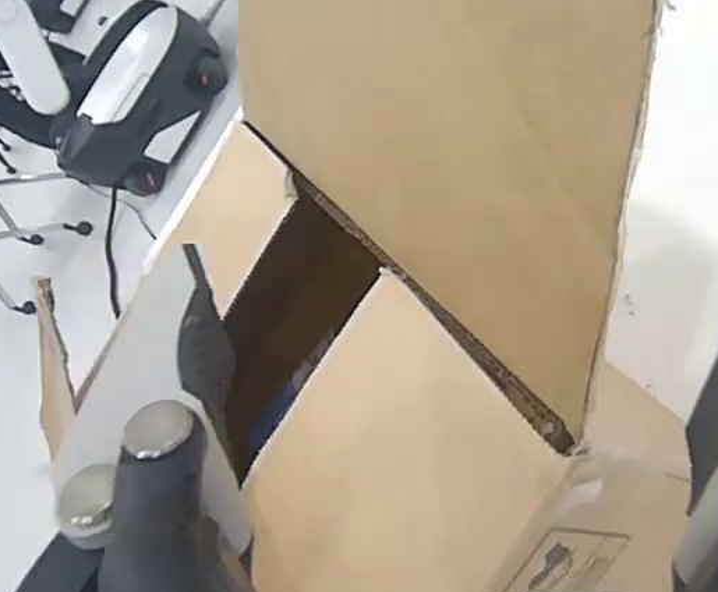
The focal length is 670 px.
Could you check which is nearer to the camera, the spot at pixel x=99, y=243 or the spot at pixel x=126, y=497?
spot at pixel x=126, y=497

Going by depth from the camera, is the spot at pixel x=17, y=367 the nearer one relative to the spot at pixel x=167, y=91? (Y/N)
N

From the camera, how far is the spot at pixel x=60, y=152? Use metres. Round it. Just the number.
2.3

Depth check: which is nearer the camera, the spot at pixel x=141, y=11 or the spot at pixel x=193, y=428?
spot at pixel x=193, y=428

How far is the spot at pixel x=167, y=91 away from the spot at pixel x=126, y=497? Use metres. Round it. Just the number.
2.3

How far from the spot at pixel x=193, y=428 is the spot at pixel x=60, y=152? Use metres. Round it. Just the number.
2.5

